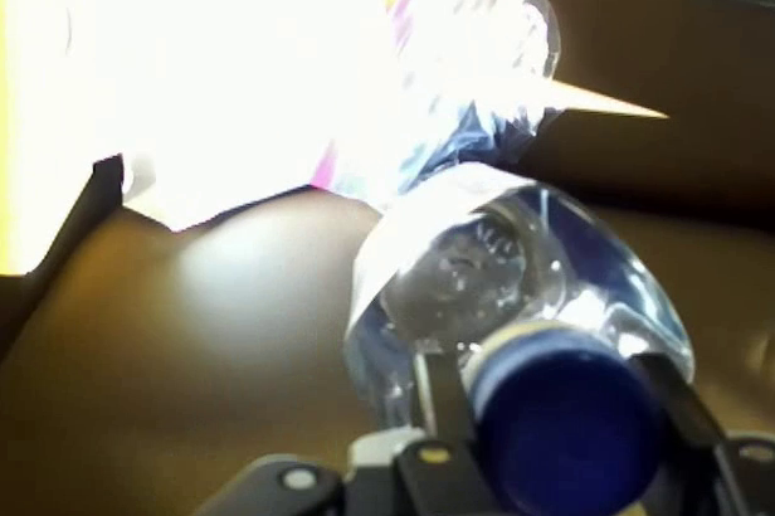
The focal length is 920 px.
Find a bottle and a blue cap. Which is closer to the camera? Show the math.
Bottle: pixel (503, 283), depth ≈ 19.1 cm
Blue cap: pixel (564, 407), depth ≈ 14.8 cm
Comparison: 14.8 < 19.1
Closer to the camera: blue cap
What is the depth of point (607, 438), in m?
0.149
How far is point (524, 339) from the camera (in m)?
0.154
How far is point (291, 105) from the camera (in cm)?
70.0
